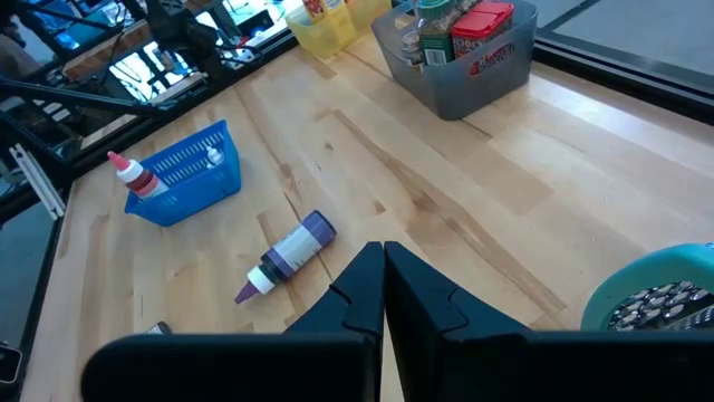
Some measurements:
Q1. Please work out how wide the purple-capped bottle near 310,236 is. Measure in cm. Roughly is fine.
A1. 3 cm

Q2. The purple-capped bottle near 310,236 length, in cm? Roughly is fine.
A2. 12 cm

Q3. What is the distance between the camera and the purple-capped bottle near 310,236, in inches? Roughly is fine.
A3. 14 in

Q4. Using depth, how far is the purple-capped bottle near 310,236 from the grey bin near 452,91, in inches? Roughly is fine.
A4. 9 in

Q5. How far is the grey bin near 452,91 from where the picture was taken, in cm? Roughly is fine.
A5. 40 cm

